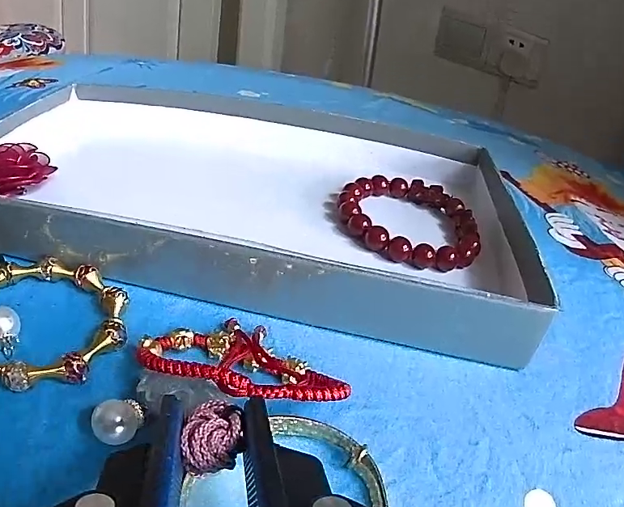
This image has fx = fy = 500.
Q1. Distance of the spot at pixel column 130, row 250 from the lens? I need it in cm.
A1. 18.2cm

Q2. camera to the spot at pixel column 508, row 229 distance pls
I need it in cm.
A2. 24.6cm

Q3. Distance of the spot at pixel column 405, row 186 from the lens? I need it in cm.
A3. 28.7cm

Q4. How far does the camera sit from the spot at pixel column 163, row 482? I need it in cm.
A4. 7.9cm

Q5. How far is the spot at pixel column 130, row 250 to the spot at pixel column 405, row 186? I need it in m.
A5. 0.166m

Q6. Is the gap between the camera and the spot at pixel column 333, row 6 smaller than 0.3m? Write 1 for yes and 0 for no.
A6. 0

